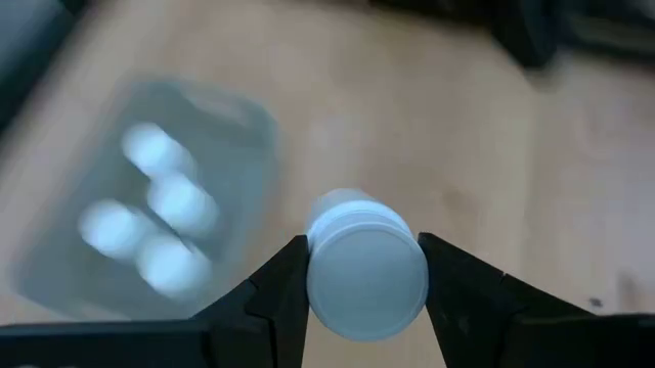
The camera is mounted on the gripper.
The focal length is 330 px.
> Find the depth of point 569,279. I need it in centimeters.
30.3 centimeters
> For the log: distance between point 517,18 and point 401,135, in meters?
0.195 meters
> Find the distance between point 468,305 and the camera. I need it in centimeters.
7.2 centimeters
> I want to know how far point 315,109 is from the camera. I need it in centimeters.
36.3 centimeters
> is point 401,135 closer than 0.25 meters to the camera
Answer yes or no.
No
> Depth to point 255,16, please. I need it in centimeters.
40.6 centimeters
